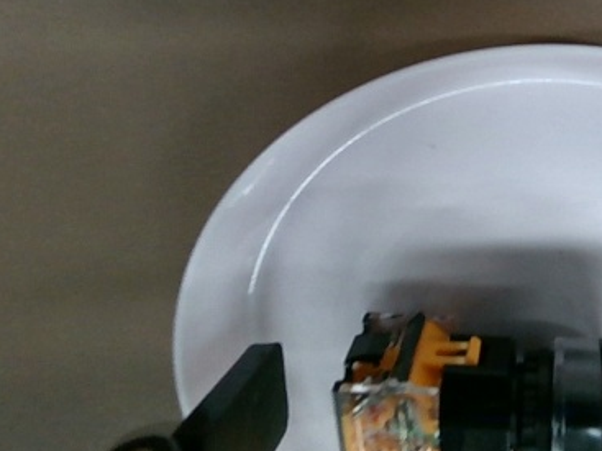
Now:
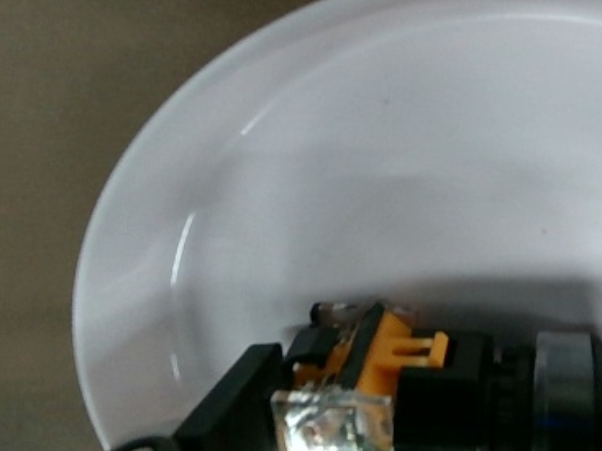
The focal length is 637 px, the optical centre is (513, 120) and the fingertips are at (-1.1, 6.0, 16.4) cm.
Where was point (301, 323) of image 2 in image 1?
[357, 329]
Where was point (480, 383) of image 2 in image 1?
[509, 378]
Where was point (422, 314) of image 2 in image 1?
[457, 321]
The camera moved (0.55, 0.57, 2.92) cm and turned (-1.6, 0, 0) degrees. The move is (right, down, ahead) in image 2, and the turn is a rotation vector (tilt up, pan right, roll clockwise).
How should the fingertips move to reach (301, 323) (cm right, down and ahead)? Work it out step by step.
Same point in image 1: (357, 329)
Lens distortion: small
Corrected for the turn = (357, 329) rotated by (1.6, 0, 0) degrees = (358, 309)
Parallax in x = 358 - 301 = 57 px
Pixels from centre = 358 - 513 = -155 px
Depth = (focal length * move right - pixels from centre * move ahead) / parallax = (637 * 0.55 - (-155) * 2.92) / 57 = (350.35 - (-452.6)) / 57 = 802.95 / 57 = 14.1 cm
Right of the camera = (x - centre x) * depth / focal length = (301 - 513) * 14.1 / 637 = -4.7 cm
Down from the camera = (y - centre y) * depth / focal length = (323 - 120) * 14.1 / 637 = 4.5 cm
From the fingertips = (right, down, depth) - fingertips = (-4.7, 4.5, 14.1) - (-1.1, 6.0, 16.4) = (-3.6, -1.5, -2.3) cm
Would the fingertips close on that exact spot? maybe
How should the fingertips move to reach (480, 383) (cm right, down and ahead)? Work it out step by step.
Same point in image 1: (509, 378)
Lens distortion: small
Corrected for the turn = (509, 378) rotated by (1.6, 0, 0) degrees = (509, 358)
Parallax in x = 509 - 480 = 29 px
Pixels from centre = 509 - 513 = -4 px
Depth = (focal length * move right - pixels from centre * move ahead) / parallax = (637 * 0.55 - (-4) * 2.92) / 29 = (350.35 - (-11.68)) / 29 = 362.03 / 29 = 12.5 cm
Right of the camera = (x - centre x) * depth / focal length = (480 - 513) * 12.5 / 637 = -0.6 cm
Down from the camera = (y - centre y) * depth / focal length = (383 - 120) * 12.5 / 637 = 5.2 cm
From the fingertips = (right, down, depth) - fingertips = (-0.6, 5.2, 12.5) - (-1.1, 6.0, 16.4) = (0.5, -0.8, -3.9) cm
Would the fingertips close on that exact spot? maybe
